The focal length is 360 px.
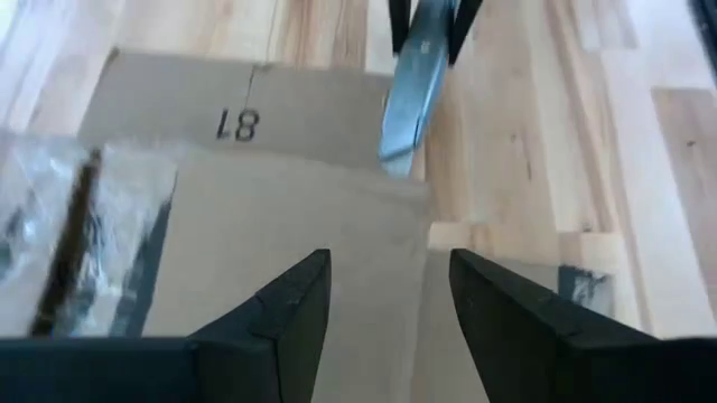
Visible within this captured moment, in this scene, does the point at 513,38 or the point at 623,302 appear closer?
the point at 623,302

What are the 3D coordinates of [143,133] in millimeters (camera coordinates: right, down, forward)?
(-166, -54, 275)

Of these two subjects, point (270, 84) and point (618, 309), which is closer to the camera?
point (618, 309)

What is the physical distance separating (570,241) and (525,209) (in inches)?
1.36

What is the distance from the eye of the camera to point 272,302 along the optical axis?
0.230 ft

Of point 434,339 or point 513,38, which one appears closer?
point 434,339

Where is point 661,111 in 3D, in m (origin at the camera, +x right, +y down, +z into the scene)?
(0.227, -0.071, 0.272)

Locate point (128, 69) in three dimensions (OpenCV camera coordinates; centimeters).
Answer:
(-19.2, -11.1, 29.6)

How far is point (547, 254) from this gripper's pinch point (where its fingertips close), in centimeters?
17.0

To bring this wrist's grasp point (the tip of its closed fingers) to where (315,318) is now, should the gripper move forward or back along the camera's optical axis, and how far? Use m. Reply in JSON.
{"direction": "back", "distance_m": 0.027}

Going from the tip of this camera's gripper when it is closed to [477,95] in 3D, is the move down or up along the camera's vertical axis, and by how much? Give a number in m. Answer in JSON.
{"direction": "up", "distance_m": 0.103}

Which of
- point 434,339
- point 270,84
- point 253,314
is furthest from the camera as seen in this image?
point 270,84

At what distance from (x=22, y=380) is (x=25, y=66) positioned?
0.386 m

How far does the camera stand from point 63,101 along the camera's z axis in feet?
0.943

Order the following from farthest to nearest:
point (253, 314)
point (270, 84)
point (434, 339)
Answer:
point (270, 84) > point (434, 339) > point (253, 314)

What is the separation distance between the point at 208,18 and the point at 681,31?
397 millimetres

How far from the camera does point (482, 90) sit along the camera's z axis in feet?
0.922

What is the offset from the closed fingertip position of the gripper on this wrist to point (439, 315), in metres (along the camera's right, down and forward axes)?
(0.039, 0.050, 0.116)

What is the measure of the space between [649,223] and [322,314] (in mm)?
255

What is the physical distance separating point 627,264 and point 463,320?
0.659 feet

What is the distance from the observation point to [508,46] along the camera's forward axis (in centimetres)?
29.5

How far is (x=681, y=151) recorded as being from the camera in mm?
260

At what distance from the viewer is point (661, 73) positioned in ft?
0.930

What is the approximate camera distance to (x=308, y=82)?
0.288m

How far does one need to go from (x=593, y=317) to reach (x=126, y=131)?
12.45 inches

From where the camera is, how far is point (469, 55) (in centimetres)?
29.3

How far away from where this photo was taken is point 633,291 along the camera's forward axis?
0.228 metres
